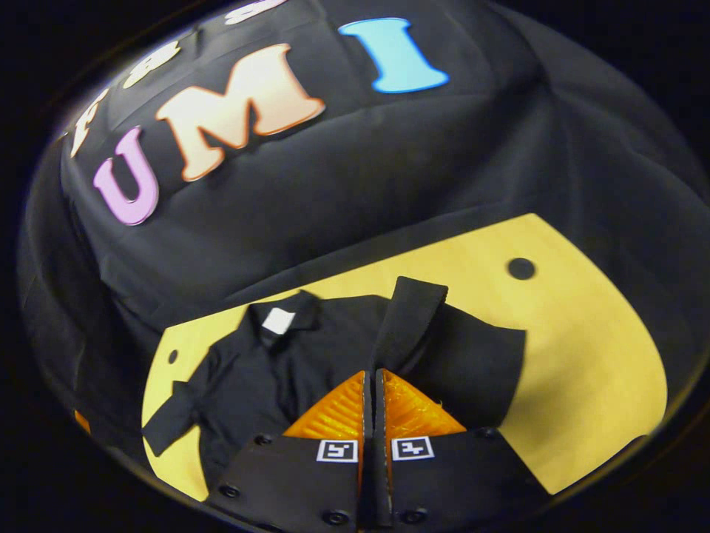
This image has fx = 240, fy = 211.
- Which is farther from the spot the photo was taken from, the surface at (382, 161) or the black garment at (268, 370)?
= surface at (382, 161)
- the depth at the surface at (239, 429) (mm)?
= 251
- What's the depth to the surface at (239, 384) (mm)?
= 326
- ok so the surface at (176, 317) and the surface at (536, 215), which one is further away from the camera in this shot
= surface at (176, 317)
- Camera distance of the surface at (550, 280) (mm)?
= 291
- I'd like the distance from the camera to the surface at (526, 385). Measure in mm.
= 192
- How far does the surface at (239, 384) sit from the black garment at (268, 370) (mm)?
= 66
